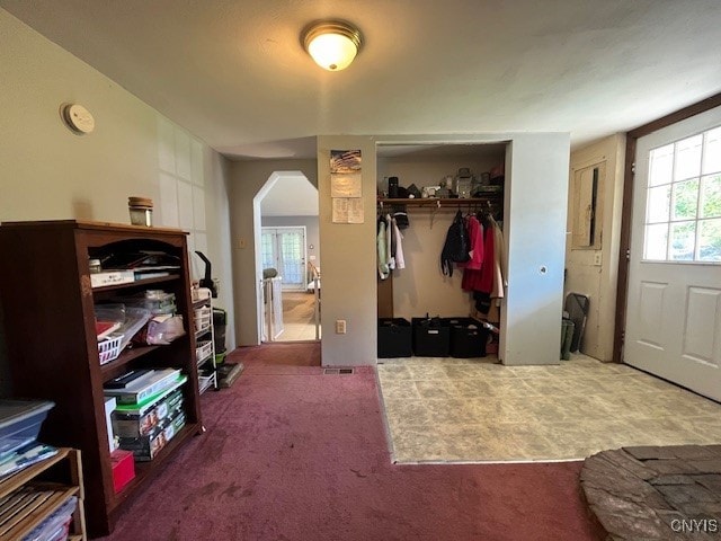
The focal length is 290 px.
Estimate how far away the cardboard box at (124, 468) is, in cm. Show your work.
Endpoints: (117, 449), (120, 492)
True size ≈ 19.5 cm
Size in the image = √((120 − 117)² + (492 − 449)²) = 43 px
Depth = focal length × true size / size in the image = 290 × 19.5 / 43 = 131.5 cm
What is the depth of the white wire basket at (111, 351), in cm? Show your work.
Endpoints: (109, 335), (109, 362)
True size ≈ 11.7 cm
Size in the image = 362 − 335 = 27 px
Depth = focal length × true size / size in the image = 290 × 11.7 / 27 = 125.7 cm
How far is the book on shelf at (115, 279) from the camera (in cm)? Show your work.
Endpoints: (90, 280), (134, 275)
True size ≈ 19.3 cm
Size in the image = √((134 − 90)² + (280 − 275)²) = 44 px
Depth = focal length × true size / size in the image = 290 × 19.3 / 44 = 127.2 cm
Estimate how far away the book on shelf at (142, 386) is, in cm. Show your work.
Endpoints: (108, 396), (178, 369)
True size ≈ 37.4 cm
Size in the image = √((178 − 108)² + (396 − 369)²) = 75 px
Depth = focal length × true size / size in the image = 290 × 37.4 / 75 = 144.6 cm
